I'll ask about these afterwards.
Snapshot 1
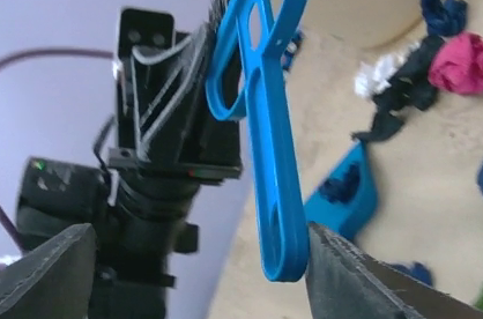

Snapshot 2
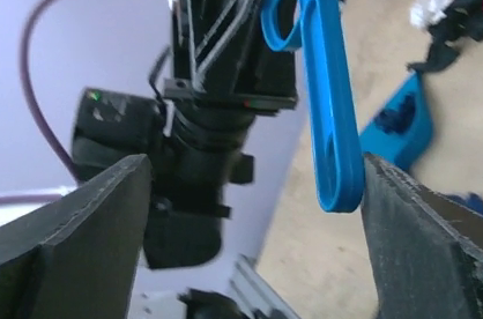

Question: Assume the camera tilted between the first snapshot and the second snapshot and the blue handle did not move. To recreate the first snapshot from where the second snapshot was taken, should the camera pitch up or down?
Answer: up

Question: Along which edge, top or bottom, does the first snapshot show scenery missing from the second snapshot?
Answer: top

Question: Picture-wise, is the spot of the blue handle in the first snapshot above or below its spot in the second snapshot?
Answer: below

